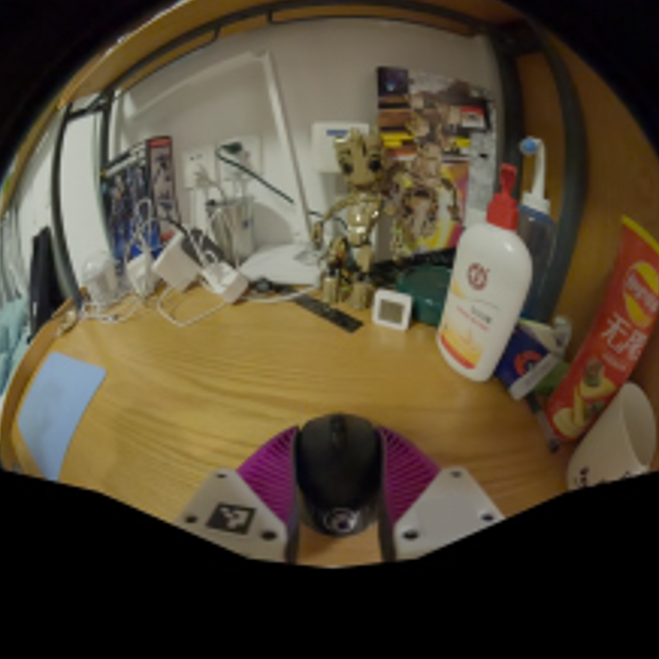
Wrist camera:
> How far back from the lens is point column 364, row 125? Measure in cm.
About 30.7 cm
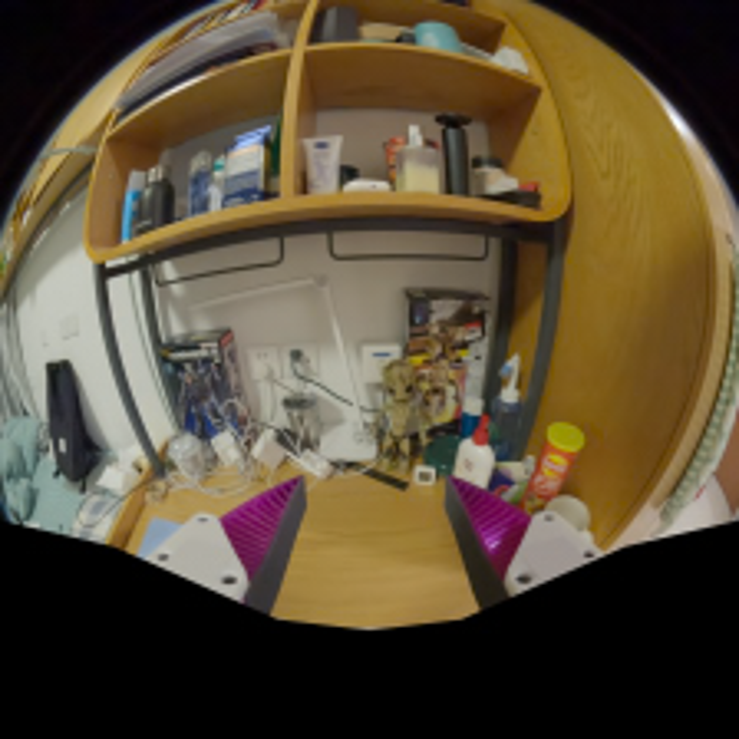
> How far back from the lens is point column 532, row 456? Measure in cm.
About 55.7 cm
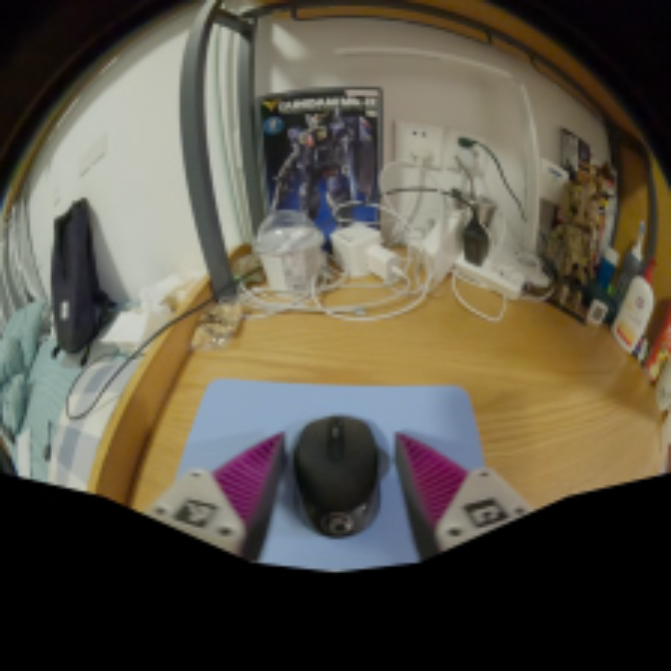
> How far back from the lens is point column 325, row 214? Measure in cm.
About 40.2 cm
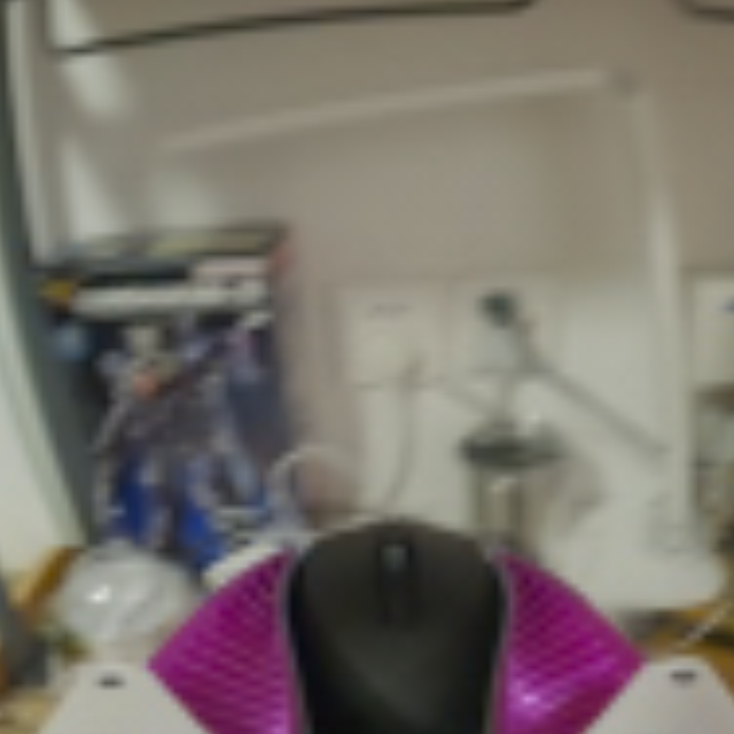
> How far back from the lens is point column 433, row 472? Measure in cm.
About 60.9 cm
